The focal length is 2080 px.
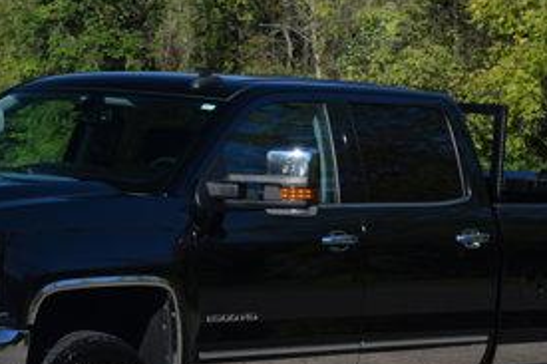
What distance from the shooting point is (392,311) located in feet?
32.1

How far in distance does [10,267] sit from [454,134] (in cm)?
296

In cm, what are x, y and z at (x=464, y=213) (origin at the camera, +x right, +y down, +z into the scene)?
(94, 16, 1022)

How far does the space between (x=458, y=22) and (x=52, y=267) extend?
32.6 metres

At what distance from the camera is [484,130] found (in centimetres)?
3581

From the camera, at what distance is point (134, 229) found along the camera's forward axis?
882 centimetres

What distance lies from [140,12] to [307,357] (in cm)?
6645

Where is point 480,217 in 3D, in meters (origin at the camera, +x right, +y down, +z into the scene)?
(1.02, 0.18, 10.28)

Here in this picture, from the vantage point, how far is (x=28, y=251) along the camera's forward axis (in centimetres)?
842

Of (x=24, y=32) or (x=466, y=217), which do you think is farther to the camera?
(x=24, y=32)

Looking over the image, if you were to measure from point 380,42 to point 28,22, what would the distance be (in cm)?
3417

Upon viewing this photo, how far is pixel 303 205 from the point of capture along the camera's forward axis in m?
9.19

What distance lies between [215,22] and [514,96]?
38.6m

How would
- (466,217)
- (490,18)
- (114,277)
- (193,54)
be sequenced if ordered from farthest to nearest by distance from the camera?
(193,54), (490,18), (466,217), (114,277)

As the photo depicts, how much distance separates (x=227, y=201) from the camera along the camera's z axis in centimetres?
918

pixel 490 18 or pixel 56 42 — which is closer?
pixel 490 18

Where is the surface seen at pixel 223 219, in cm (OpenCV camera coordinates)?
(-22, 17, 918)

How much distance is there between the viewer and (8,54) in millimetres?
78129

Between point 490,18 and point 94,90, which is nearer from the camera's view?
point 94,90

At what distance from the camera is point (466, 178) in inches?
409

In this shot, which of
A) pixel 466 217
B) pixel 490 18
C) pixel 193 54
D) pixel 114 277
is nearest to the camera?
pixel 114 277

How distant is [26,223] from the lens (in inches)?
333

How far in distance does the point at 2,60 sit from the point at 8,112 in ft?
225
